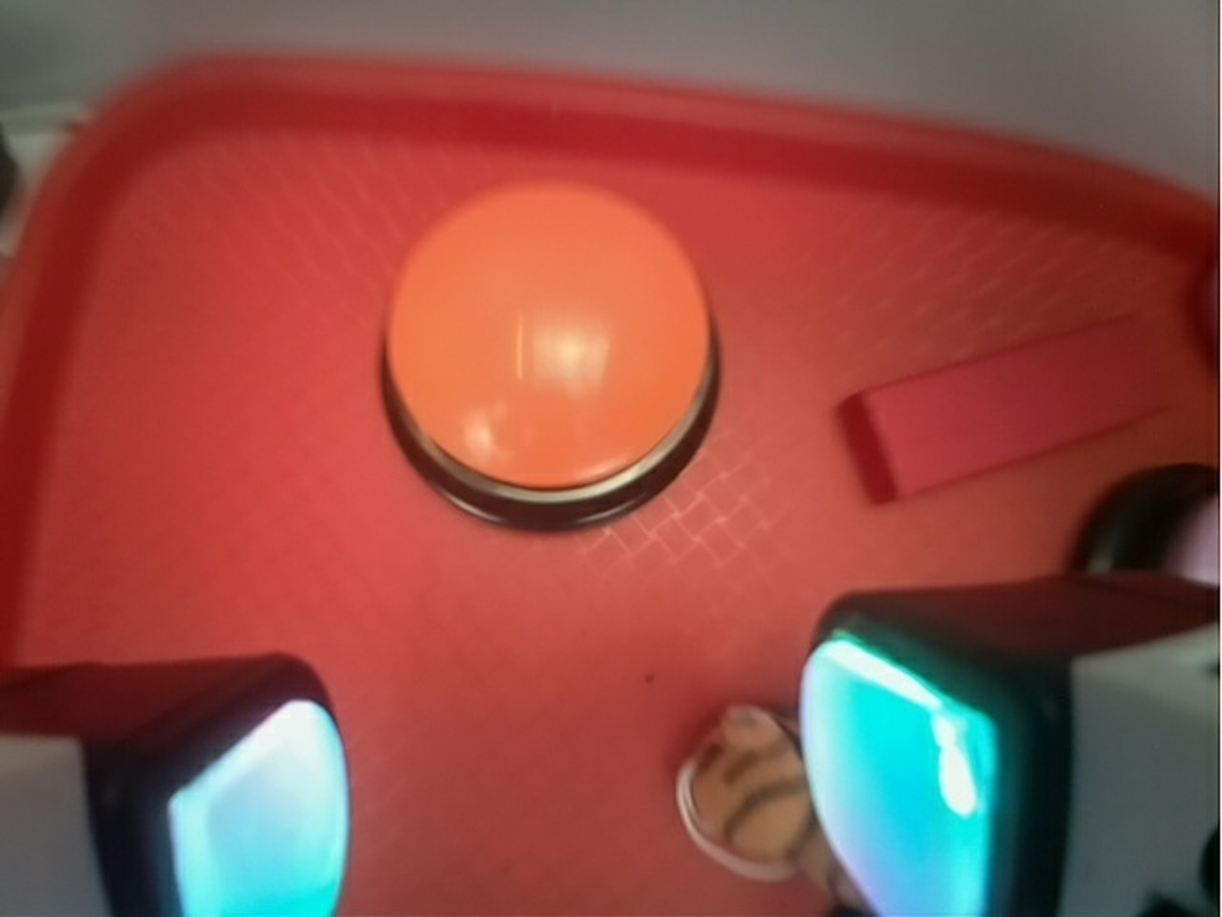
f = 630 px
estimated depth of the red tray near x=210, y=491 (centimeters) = 16
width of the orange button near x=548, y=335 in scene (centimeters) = 7
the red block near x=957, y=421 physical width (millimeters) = 28
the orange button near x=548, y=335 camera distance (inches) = 5
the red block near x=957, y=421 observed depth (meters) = 0.16
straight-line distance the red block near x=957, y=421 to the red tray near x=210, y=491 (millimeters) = 195
